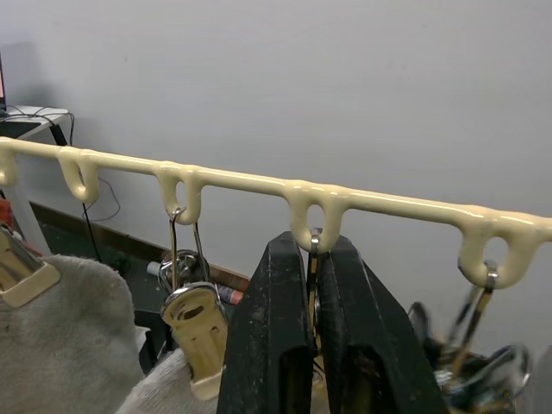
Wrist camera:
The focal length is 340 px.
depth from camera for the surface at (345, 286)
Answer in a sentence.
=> Along the camera's viewing axis, the surface at (345, 286) is 2.8 in out.
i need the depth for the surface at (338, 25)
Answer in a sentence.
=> In camera coordinates, the surface at (338, 25) has a depth of 24.9 in.
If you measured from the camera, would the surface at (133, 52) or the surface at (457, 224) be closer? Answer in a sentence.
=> In this photo, of the surface at (133, 52) and the surface at (457, 224), the one closer to the camera is the surface at (457, 224).
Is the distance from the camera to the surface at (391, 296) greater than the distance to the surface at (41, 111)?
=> No.
